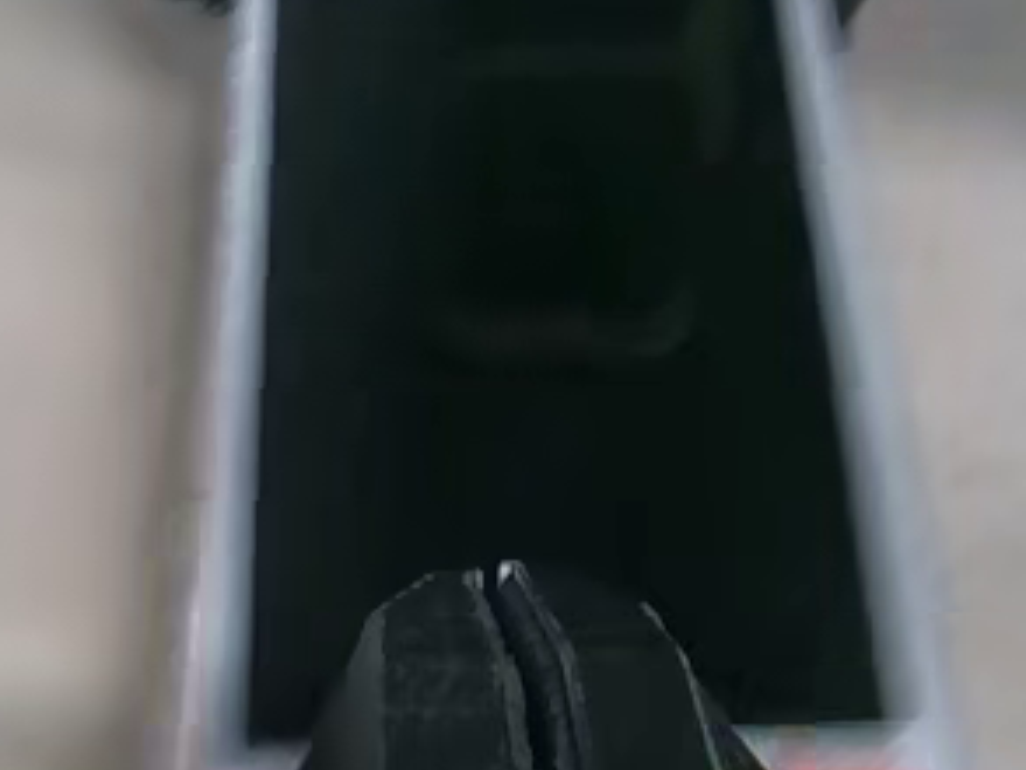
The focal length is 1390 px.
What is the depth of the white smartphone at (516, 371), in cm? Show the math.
Actual span ~ 5.9 cm
Opposite edges: (211, 371), (894, 371)
Apparent span = 894 - 211 = 683 px
Distance = focal length * actual span / apparent span = 1390 * 5.9 / 683 = 12.0 cm
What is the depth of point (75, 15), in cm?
15.7
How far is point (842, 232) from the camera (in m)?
0.124
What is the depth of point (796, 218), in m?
0.126
